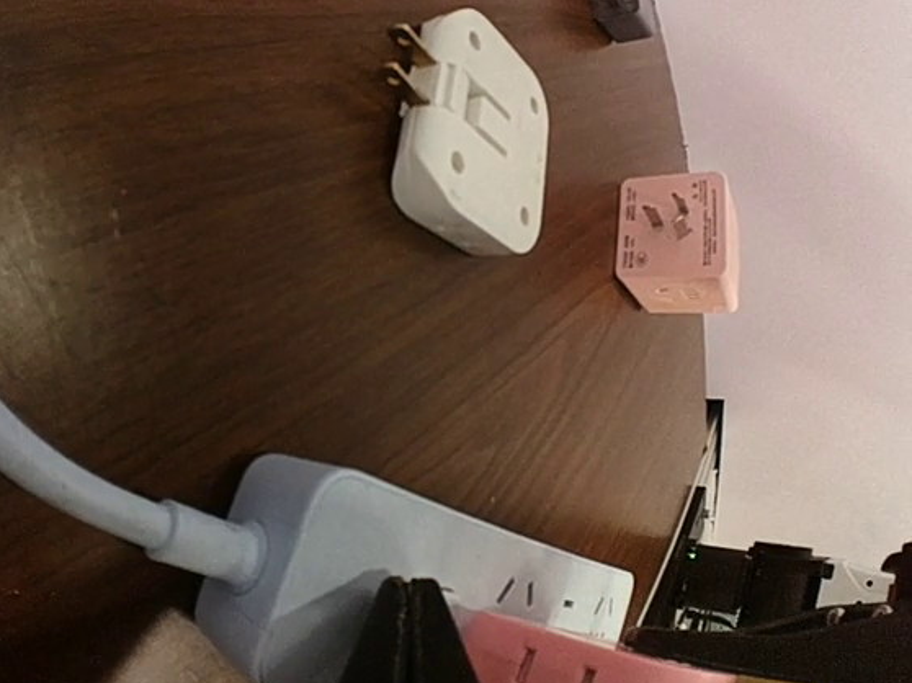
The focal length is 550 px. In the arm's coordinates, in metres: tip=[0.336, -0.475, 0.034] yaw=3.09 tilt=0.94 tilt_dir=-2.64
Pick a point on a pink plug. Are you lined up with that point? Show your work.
Pink plug: at (514, 652)
Spot straight below the gripper: (296, 553)
Offset right in the image: about 0.011 m
Offset up in the image: about -0.010 m
Image right, in the arm's axes = (cos(yaw), sin(yaw)) = (cos(3.09), sin(3.09)) = (-0.999, 0.052)
Image up, in the arm's axes = (-sin(yaw), cos(yaw)) = (-0.052, -0.999)
Move = offset right * image right + offset up * image up = 0.011 * (-0.999, 0.052) + (-0.010) * (-0.052, -0.999) = (-0.010, 0.011) m
Target = tip + move = (0.336, -0.475) + (-0.010, 0.011) = (0.326, -0.464) m
Distance to move = sqrt((-0.010)^2 + 0.011^2) = 0.015 m
Lined up (within 0.02 m)? 0.015 < 0.02, so yes
